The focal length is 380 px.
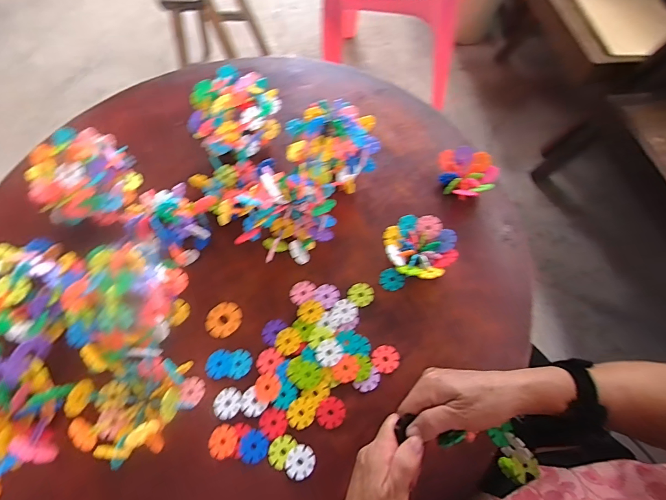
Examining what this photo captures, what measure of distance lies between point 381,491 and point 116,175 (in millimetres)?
522

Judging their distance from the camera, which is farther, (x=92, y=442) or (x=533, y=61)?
(x=533, y=61)

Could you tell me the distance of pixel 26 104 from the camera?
136.6 cm

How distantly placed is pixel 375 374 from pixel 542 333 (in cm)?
68.9

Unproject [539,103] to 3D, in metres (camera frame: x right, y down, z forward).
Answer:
(0.614, -0.433, 1.122)

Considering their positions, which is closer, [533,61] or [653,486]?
[653,486]

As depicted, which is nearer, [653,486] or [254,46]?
[653,486]

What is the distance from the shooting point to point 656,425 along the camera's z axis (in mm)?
329

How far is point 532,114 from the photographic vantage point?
116.1 cm

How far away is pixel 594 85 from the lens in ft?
2.968

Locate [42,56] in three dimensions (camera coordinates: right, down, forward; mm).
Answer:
(-1112, -740, 1448)

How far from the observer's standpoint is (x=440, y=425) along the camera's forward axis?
0.336 meters

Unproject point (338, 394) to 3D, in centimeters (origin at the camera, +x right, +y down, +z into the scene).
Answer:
(0.6, 17.1, 44.6)

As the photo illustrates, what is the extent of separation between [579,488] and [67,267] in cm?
57.3

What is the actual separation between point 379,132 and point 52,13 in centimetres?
162.9

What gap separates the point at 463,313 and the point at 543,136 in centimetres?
90.2

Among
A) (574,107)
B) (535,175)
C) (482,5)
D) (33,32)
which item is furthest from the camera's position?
(33,32)

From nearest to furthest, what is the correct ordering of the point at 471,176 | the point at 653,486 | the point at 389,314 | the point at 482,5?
the point at 653,486, the point at 389,314, the point at 471,176, the point at 482,5

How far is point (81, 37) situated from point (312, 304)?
65.91 inches

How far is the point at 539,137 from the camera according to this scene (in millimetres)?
1143

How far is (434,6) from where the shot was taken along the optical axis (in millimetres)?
1045

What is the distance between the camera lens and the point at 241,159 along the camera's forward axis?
0.564 meters

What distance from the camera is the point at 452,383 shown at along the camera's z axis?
1.139ft
